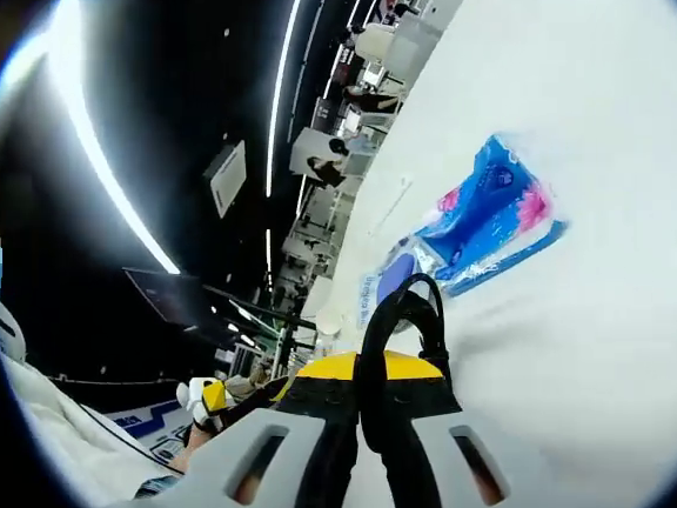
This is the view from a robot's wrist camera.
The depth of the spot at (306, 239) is 5.64 meters.
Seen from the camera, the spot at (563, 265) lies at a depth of 0.09 meters.
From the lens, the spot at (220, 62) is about 2.02 meters away.
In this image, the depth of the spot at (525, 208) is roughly 0.13 meters.
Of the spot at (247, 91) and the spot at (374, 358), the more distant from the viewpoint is the spot at (247, 91).
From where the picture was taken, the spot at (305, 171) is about 5.57 meters away.
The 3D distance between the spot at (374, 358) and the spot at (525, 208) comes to 0.14 meters.
